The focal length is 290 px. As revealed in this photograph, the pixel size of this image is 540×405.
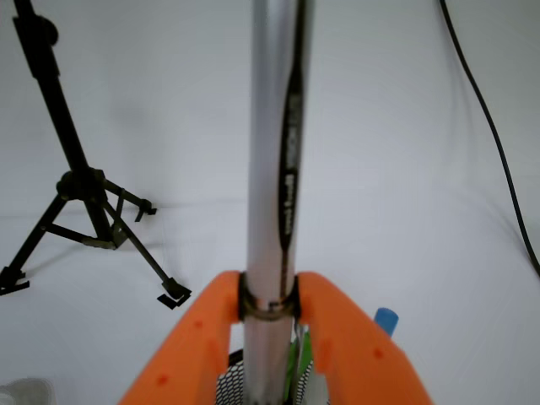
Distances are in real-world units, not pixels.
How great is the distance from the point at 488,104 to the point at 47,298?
59.7 centimetres

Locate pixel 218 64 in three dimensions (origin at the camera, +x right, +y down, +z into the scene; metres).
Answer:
(-0.070, -0.165, 0.331)

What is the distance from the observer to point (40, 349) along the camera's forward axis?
228 mm

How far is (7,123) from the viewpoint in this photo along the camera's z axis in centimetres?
31.7

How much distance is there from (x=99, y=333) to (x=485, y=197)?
0.533 meters

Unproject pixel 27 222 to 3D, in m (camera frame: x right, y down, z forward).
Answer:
(-0.319, 0.019, 0.362)

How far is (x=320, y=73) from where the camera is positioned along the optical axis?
1.182ft

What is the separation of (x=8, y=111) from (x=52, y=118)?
152mm

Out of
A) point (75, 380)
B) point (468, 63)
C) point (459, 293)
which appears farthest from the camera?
point (468, 63)

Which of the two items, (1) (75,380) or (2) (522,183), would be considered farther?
(2) (522,183)

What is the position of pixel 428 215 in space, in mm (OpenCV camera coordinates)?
(211, 11, 409)

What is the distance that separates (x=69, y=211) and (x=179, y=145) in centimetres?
17.7

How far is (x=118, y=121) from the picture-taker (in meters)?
0.339

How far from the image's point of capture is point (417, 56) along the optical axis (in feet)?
1.226

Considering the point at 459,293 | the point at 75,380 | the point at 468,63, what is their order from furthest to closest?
the point at 468,63 > the point at 459,293 > the point at 75,380

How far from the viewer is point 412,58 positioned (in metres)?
0.373

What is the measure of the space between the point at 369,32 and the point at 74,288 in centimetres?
43.1

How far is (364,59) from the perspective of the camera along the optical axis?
36.3 cm

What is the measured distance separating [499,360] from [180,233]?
0.344 meters

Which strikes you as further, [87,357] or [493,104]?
[493,104]

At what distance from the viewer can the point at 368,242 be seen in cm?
35.6

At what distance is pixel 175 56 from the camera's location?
0.319 metres

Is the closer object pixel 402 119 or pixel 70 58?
pixel 70 58
